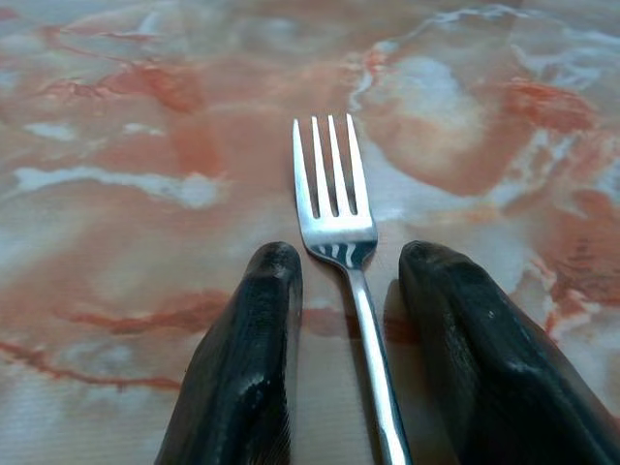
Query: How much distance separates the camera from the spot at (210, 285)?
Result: about 109 millimetres
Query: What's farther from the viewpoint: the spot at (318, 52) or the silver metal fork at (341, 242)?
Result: the spot at (318, 52)
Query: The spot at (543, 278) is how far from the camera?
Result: about 111 millimetres
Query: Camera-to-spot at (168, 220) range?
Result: about 124 millimetres
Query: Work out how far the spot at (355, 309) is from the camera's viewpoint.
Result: about 103 millimetres
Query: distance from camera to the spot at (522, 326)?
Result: about 64 millimetres
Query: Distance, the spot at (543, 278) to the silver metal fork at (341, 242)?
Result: about 58 millimetres
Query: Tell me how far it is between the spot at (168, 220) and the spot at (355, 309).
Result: about 65 millimetres
